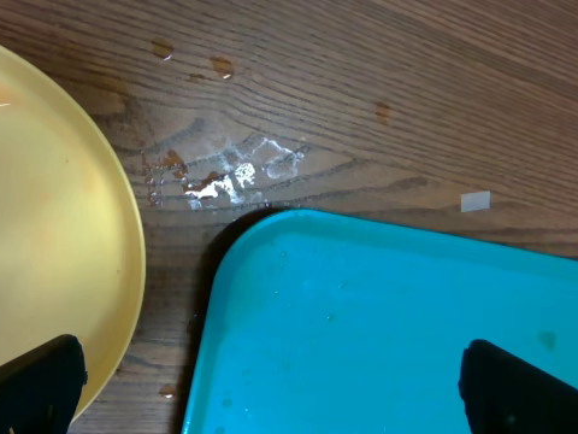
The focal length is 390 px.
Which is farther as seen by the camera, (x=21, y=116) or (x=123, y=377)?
(x=123, y=377)

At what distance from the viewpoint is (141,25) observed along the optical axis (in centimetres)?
19.0

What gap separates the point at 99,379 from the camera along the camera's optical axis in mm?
175

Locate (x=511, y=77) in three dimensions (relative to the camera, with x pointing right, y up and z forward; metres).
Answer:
(0.154, 0.096, 0.276)

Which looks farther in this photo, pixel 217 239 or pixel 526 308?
pixel 526 308

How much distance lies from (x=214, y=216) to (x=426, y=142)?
0.144 m

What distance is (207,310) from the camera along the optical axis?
0.686ft

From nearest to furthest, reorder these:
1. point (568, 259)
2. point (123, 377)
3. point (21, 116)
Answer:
point (21, 116) < point (123, 377) < point (568, 259)

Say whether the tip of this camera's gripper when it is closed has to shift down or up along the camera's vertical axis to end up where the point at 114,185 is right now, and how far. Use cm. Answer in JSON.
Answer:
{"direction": "up", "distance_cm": 4.9}

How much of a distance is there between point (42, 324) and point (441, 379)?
0.253 meters

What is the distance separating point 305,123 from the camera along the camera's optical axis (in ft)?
0.737

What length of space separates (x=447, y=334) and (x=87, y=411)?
0.755 feet

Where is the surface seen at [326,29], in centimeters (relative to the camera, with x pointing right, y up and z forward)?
(2.1, 10.7, 22.4)

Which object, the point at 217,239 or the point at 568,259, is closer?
the point at 217,239

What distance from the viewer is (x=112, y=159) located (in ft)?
0.543

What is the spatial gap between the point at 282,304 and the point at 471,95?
0.609 feet

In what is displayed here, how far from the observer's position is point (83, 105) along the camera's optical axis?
0.605 ft

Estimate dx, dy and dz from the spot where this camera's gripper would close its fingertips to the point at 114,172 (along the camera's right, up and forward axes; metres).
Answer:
(-0.072, 0.053, 0.075)

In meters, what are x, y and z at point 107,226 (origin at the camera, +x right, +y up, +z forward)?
(-0.087, -0.004, 0.184)

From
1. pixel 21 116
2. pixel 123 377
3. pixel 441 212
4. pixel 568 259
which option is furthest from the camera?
pixel 568 259

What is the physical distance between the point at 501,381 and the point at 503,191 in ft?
0.774

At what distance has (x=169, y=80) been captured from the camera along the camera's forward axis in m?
0.196

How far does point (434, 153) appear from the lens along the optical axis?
0.259 m

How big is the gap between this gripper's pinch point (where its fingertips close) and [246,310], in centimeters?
13.0

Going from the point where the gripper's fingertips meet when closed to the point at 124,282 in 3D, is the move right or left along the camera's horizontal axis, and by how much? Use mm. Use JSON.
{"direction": "left", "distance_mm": 74}

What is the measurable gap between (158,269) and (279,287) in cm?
6.9

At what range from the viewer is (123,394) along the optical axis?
204 millimetres
